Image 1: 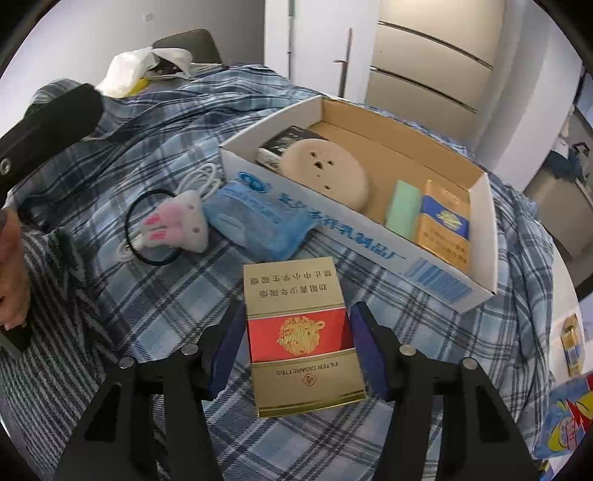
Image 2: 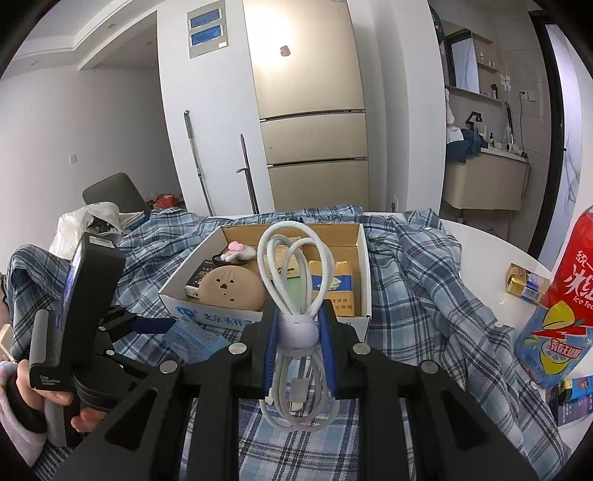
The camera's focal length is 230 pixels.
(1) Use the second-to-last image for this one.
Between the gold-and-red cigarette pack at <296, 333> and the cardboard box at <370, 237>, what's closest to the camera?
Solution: the gold-and-red cigarette pack
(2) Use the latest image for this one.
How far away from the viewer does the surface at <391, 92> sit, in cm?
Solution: 112.1 centimetres
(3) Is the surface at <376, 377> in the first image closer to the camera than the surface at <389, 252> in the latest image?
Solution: yes
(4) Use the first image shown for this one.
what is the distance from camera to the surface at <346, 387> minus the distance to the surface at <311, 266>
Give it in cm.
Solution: -3.1 centimetres
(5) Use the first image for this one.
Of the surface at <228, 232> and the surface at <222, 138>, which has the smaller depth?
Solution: the surface at <228, 232>
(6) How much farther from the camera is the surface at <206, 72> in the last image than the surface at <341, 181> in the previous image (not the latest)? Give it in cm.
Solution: 105.5 centimetres
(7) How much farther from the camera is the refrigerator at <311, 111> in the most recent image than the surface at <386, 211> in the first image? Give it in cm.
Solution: 76.1 centimetres
